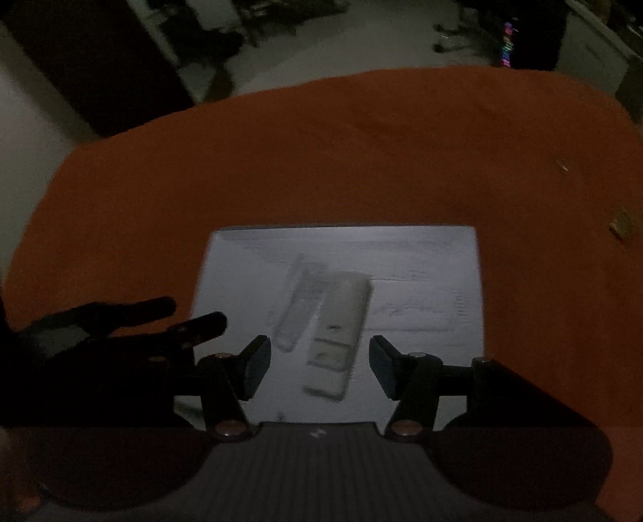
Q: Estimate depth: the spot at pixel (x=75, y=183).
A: Somewhere near 76.3 centimeters.
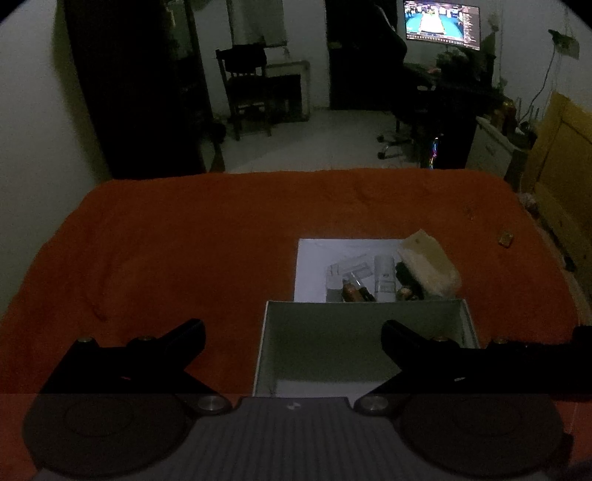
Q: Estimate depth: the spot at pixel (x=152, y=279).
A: Somewhere near 63.3 centimeters.
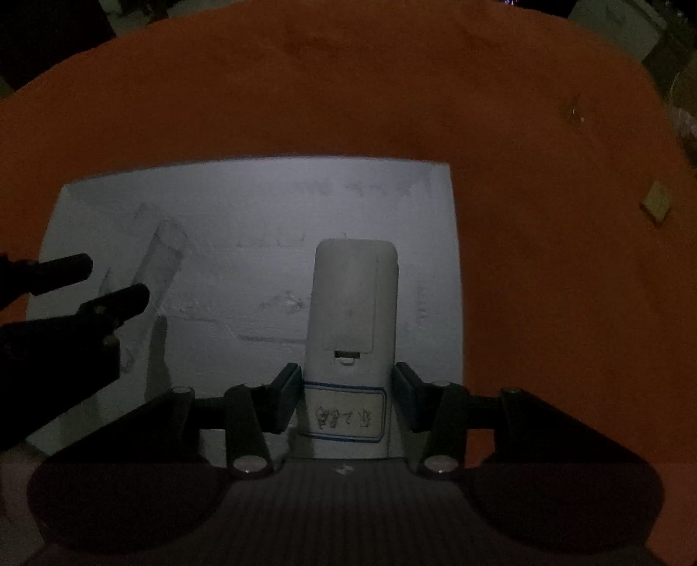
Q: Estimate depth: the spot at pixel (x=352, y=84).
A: Somewhere near 28.3 centimeters.
